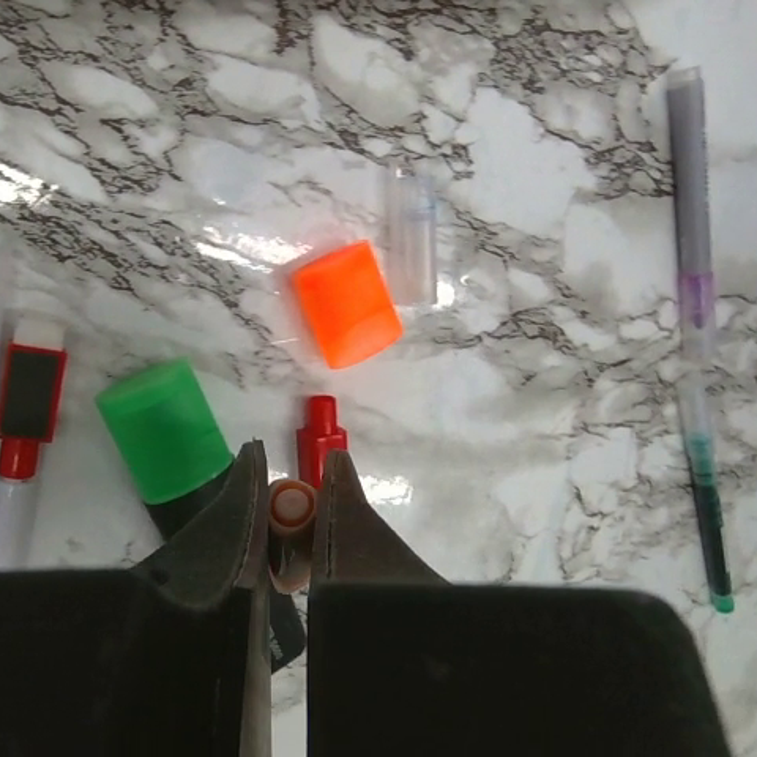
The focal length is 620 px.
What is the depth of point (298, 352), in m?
0.190
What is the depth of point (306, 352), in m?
0.191
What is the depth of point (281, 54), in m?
0.170
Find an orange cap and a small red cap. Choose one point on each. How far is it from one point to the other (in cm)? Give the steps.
Orange cap: pixel (346, 303), depth ≈ 18.0 cm
Small red cap: pixel (19, 453), depth ≈ 15.1 cm
Difference across the image ≈ 9.0 cm
Depth difference = 18.0 − 15.1 = 2.9 cm
Distance = √(difference across the image² + depth difference²) = √(9.0² + 2.9²) = 9.5 cm
